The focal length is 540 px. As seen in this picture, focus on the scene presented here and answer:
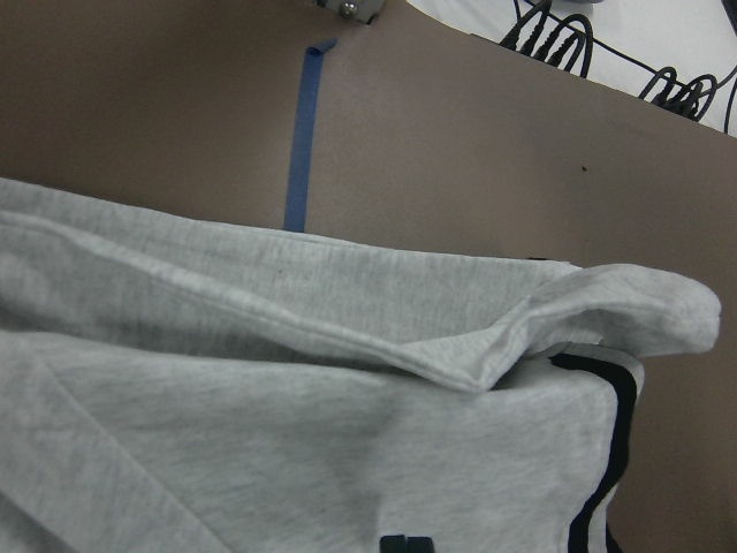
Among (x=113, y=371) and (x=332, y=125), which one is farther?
(x=332, y=125)

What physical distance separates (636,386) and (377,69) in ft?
0.70

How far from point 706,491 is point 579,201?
0.590 feet

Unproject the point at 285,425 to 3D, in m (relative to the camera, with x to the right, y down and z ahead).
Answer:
(-0.031, 0.055, 0.200)

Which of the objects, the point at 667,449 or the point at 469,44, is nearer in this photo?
the point at 667,449

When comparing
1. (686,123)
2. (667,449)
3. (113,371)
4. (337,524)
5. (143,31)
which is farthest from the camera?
(686,123)

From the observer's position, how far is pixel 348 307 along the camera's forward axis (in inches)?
9.58

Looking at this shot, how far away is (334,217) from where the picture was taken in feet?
0.86

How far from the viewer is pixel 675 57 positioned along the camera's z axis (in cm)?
65.3

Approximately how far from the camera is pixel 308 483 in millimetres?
205

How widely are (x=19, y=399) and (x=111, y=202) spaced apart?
0.272ft

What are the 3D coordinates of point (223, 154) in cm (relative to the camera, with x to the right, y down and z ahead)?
(-6.8, -5.8, 25.0)

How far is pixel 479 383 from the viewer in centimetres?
21.7

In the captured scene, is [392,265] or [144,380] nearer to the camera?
[144,380]

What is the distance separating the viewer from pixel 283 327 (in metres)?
0.21

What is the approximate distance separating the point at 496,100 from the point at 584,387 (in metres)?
0.19

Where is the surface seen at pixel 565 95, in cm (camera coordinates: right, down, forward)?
(13.5, -12.6, 36.7)

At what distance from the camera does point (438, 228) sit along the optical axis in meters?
0.28

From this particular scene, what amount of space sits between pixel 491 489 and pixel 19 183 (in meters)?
0.22

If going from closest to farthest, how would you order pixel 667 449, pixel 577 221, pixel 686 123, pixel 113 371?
pixel 113 371, pixel 667 449, pixel 577 221, pixel 686 123

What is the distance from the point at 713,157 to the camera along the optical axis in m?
0.41

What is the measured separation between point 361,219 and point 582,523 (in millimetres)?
175

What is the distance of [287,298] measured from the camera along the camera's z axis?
0.761ft
